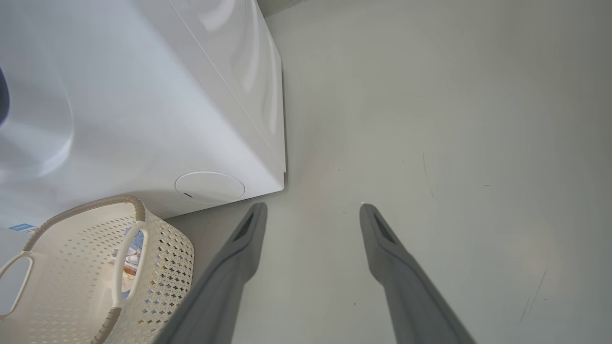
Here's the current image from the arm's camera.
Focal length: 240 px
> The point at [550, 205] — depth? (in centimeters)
That's 27.6 cm.
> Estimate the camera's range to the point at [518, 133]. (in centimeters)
32.7 cm from the camera.
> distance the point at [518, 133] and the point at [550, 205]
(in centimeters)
It comes to 11.0 cm.
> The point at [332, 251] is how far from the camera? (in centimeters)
33.8 cm from the camera.
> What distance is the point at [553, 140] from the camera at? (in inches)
12.1 in, roughly.
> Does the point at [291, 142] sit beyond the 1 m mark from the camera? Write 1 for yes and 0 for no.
0
